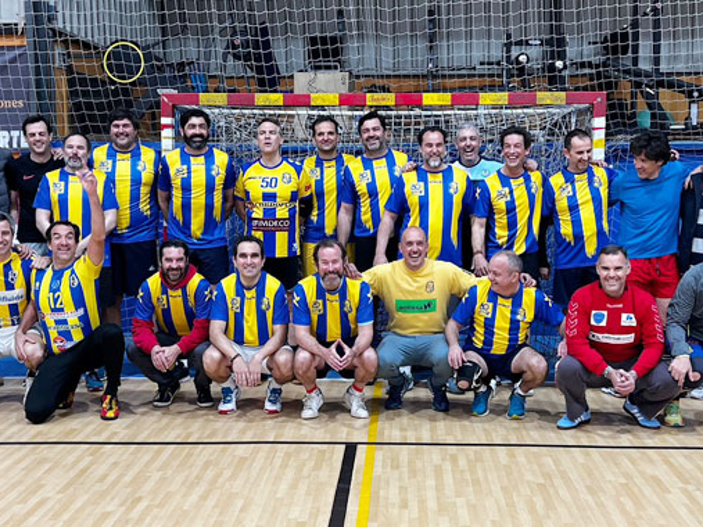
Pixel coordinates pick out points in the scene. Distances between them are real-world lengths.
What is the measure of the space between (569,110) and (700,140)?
1.54 metres

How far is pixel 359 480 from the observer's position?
4121 millimetres

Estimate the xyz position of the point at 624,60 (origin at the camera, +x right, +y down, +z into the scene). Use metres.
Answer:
(3.78, -2.81, 11.16)

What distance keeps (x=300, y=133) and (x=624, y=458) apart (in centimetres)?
467

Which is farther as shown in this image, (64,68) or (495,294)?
(64,68)

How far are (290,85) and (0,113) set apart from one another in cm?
429

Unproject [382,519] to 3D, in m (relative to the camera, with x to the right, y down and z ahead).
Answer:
(0.14, 1.14, 3.62)

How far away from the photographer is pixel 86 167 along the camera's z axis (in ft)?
19.6

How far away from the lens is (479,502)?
381 cm

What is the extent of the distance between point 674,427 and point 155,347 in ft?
11.2

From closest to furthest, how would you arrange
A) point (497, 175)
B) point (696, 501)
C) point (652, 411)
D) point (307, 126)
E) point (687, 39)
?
point (696, 501) → point (652, 411) → point (497, 175) → point (307, 126) → point (687, 39)

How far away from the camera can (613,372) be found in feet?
15.7

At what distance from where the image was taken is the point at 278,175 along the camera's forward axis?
6.02 m

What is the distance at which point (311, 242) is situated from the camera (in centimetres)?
639

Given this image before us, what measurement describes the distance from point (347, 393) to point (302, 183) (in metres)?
1.71

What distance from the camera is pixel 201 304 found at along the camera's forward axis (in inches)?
218

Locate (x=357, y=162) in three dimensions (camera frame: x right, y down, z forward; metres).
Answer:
(0.04, -0.76, 6.09)

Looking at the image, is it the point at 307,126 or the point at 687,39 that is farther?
the point at 687,39

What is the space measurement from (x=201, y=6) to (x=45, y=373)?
7991mm

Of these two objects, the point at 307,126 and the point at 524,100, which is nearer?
the point at 524,100

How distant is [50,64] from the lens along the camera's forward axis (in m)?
8.13

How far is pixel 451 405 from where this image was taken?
567 cm

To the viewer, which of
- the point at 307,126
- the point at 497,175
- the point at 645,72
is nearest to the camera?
the point at 497,175
